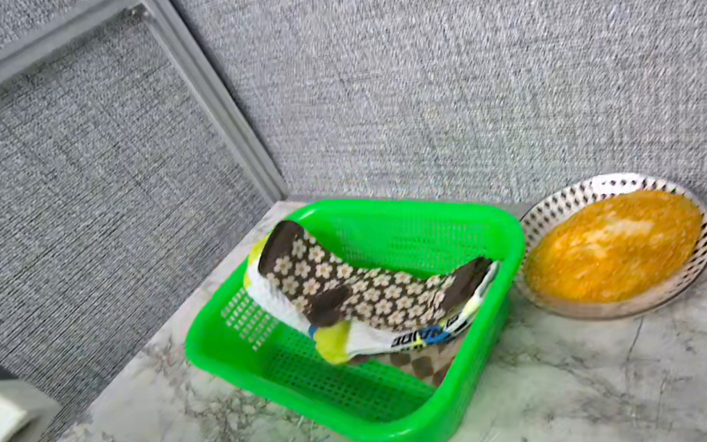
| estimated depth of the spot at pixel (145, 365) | 78.7 cm. |
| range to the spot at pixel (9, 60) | 75.1 cm. |
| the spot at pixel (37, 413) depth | 20.0 cm. |
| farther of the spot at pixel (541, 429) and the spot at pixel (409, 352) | The spot at pixel (409, 352). |
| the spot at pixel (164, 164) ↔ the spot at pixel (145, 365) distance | 32.8 cm. |
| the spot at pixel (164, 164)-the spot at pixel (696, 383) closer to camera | The spot at pixel (696, 383). |
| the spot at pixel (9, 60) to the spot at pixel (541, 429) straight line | 81.7 cm. |
